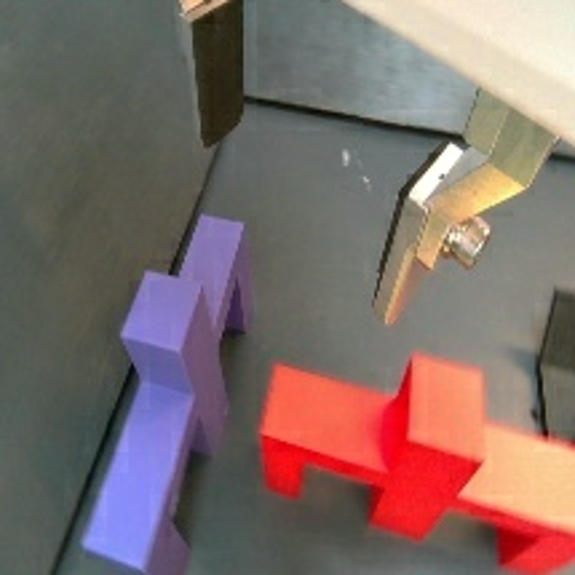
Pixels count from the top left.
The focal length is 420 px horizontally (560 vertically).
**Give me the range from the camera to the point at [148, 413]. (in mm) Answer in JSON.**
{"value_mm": 209}

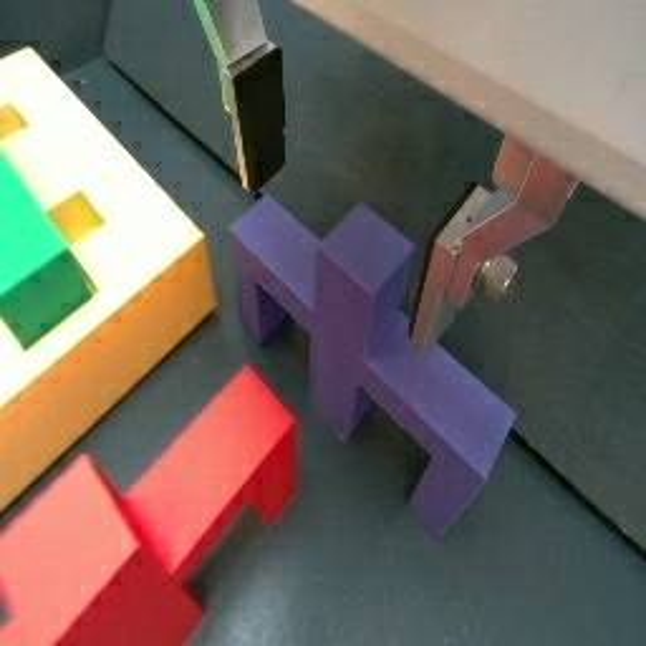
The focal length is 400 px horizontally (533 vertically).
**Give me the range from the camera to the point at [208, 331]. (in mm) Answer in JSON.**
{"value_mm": 265}

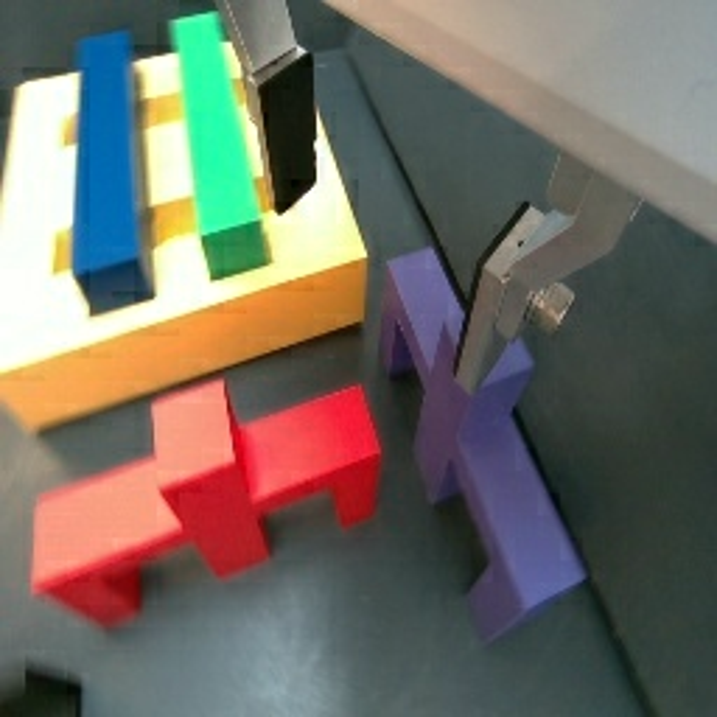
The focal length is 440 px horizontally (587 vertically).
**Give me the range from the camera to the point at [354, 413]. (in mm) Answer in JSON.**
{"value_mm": 217}

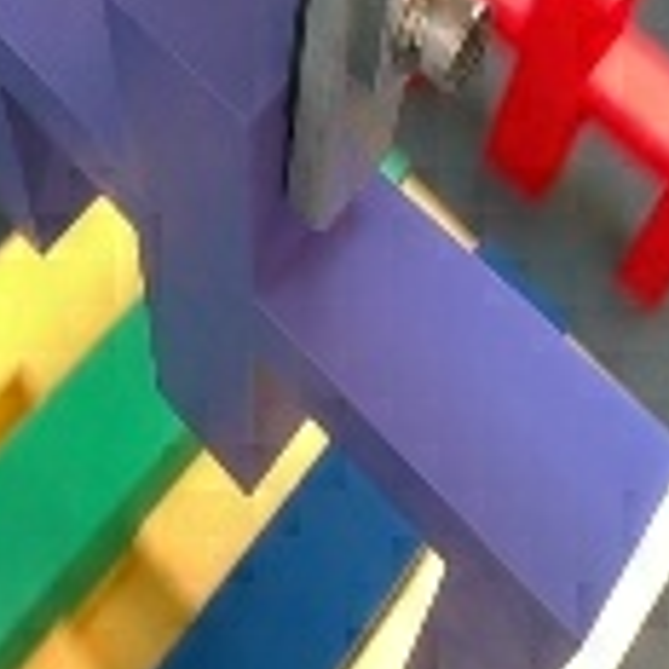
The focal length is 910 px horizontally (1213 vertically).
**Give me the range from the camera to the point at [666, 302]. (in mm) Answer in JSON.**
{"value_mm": 429}

